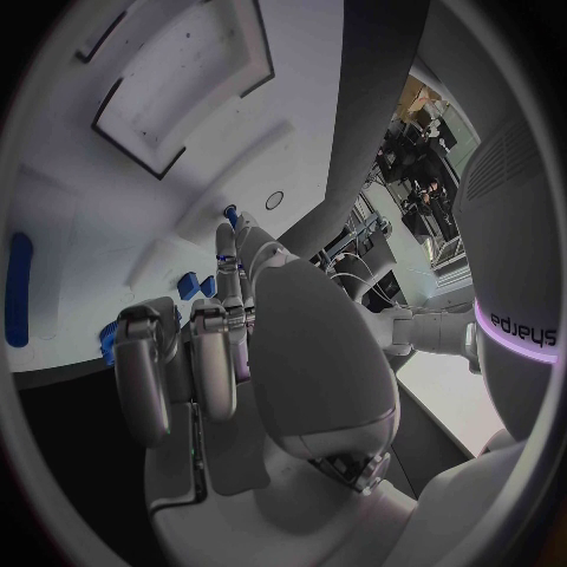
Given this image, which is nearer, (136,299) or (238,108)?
(238,108)

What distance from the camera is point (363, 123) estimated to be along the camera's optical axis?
0.457 ft

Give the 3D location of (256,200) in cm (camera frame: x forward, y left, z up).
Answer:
(14.3, 2.1, 6.4)

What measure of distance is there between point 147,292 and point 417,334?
0.549m

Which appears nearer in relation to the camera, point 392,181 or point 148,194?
point 148,194

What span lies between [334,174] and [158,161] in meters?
0.223

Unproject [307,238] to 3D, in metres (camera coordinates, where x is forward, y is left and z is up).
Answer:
(0.380, -0.070, 0.089)

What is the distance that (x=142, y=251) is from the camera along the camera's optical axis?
97 mm

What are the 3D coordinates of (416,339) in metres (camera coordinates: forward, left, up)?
(0.321, -0.368, -0.121)

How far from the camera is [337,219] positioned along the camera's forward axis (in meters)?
0.418

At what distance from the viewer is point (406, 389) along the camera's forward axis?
66.54 inches

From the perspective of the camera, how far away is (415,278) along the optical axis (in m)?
2.438

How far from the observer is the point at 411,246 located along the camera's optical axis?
2.335m

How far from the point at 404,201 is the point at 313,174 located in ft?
9.857

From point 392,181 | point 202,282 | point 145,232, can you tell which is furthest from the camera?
point 392,181

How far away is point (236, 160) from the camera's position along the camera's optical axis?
95 millimetres

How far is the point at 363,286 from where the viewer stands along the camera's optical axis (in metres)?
1.370

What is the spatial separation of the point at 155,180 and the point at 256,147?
0.228ft

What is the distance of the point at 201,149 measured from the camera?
7.4cm

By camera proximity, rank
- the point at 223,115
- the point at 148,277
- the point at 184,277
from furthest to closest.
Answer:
the point at 184,277 > the point at 148,277 > the point at 223,115

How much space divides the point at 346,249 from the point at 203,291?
147.6cm

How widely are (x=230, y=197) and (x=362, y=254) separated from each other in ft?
4.999

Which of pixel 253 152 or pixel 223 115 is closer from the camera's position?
pixel 223 115
